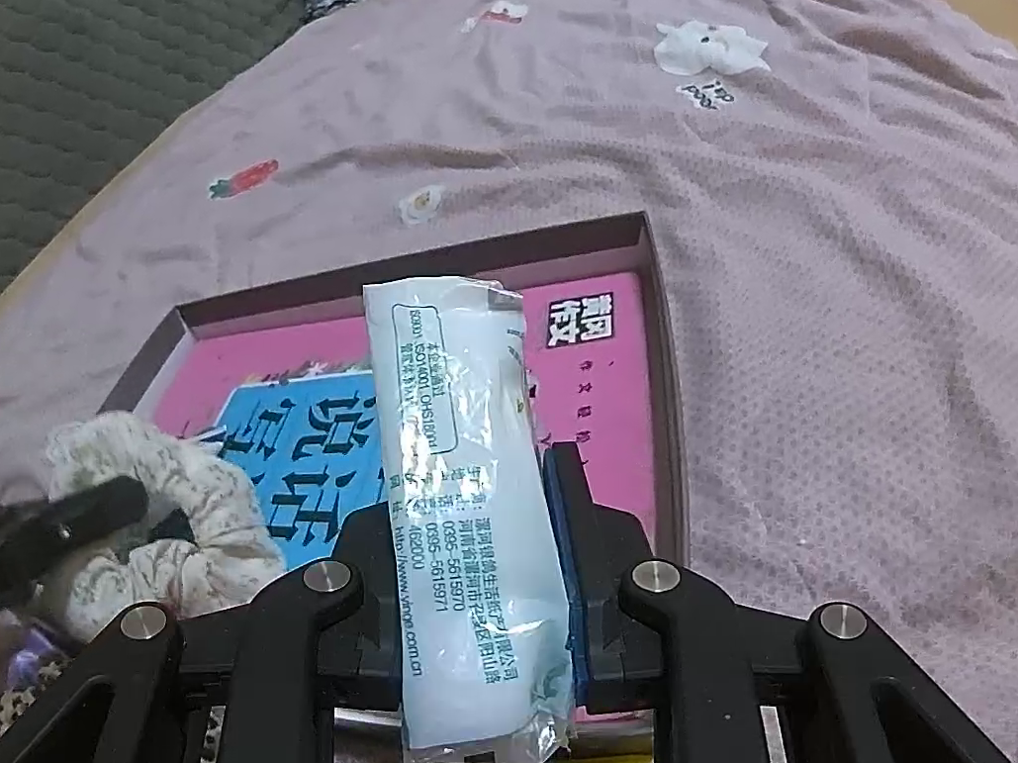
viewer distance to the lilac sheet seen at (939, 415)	0.18 meters
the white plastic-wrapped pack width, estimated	0.02 meters
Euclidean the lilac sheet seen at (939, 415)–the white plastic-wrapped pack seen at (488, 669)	0.19 meters
